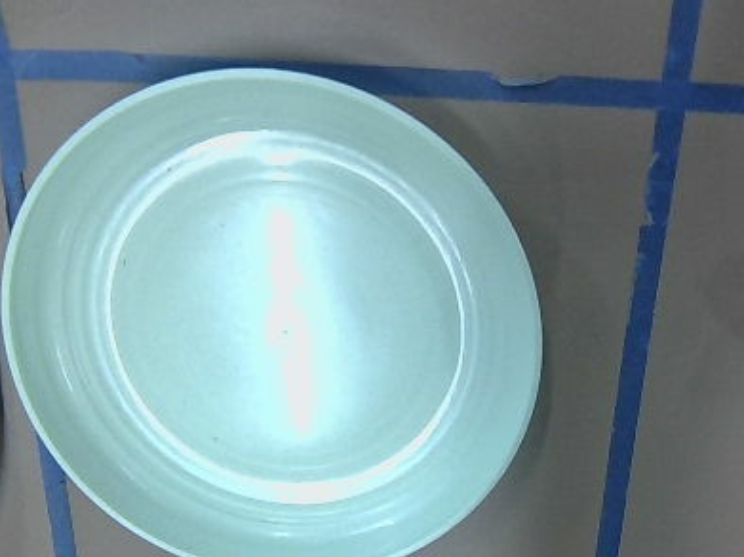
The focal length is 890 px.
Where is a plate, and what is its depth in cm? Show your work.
Location: (273, 316)
Edges: (4, 324), (539, 324)
Span in pixels = 539 - 4 = 535 px
Real span ≈ 19.4 cm
Depth = focal length × real span / span in pixels = 890 × 19.4 / 535 = 32.3 cm
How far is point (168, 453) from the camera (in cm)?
36.1
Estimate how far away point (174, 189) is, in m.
0.320
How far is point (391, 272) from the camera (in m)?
0.332
